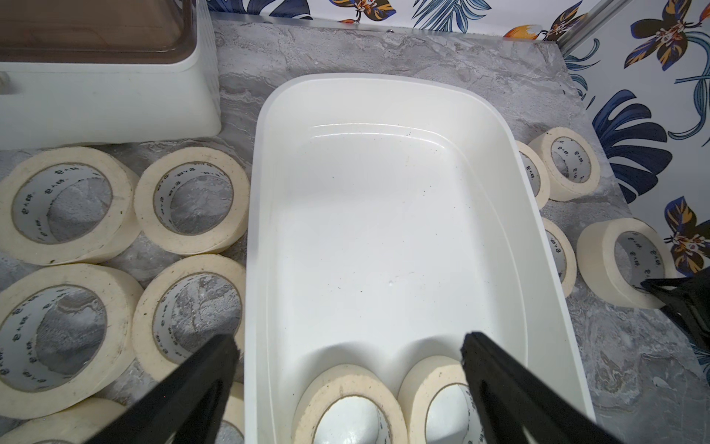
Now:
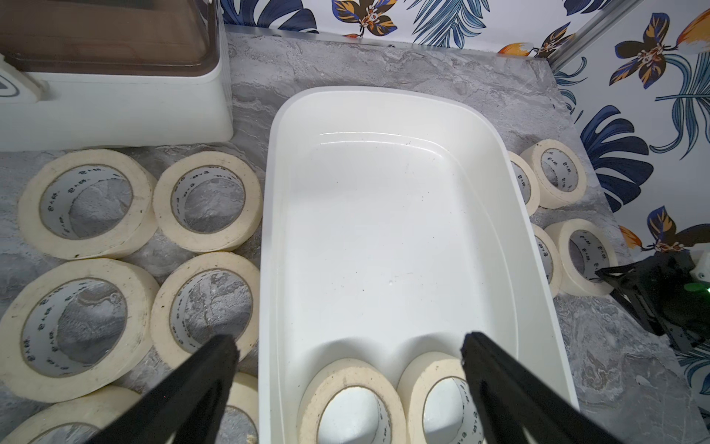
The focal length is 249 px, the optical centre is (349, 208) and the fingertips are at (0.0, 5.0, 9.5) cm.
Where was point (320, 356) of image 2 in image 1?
[316, 362]
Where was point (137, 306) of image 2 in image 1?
[117, 314]
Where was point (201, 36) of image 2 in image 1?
[174, 17]
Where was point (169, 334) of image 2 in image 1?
[152, 343]
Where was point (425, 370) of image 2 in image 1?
[427, 377]
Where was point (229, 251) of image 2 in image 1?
[216, 253]
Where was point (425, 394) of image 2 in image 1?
[428, 403]
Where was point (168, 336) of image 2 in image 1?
[151, 346]
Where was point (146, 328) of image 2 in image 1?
[127, 338]
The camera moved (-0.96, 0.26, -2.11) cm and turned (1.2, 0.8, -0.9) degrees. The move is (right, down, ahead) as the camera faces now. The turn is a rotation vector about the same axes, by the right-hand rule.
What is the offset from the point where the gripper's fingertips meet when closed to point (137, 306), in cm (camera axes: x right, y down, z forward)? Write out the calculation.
In image 1: (117, 314)
Lens distortion: small
With the camera's turn undone = (117, 314) rotated by (-1.2, -0.8, 0.9) degrees = (107, 318)
Shift in x = 107 - 137 = -30 px
Pixels from centre = 107 - 349 = -242 px
Depth = (focal length * move right - pixels from centre * move ahead) / shift = (249 * (-0.96) - (-242) * (-2.11)) / (-30) = (-239.04 - 510.62) / (-30) = -749.66 / (-30) = 25.0 cm
Right of the camera: about -21.3 cm
Down from the camera: about 9.3 cm
From the fingertips = (right, down, depth) - fingertips = (-21.3, 9.3, 25.0) - (0.0, 5.0, 9.5) = (-21.3, 4.3, 15.5) cm
Between the fingers? no
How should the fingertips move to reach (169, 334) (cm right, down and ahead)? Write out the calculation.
In image 1: (152, 343)
Lens distortion: small
With the camera's turn undone = (152, 343) rotated by (-1.2, -0.8, 0.9) degrees = (142, 348)
Shift in x = 142 - 169 = -27 px
Pixels from centre = 142 - 349 = -207 px
Depth = (focal length * move right - pixels from centre * move ahead) / shift = (249 * (-0.96) - (-207) * (-2.11)) / (-27) = (-239.04 - 436.77) / (-27) = -675.81 / (-27) = 25.0 cm
Right of the camera: about -18.1 cm
Down from the camera: about 11.9 cm
From the fingertips = (right, down, depth) - fingertips = (-18.1, 11.9, 25.0) - (0.0, 5.0, 9.5) = (-18.1, 6.9, 15.5) cm
Between the fingers? no
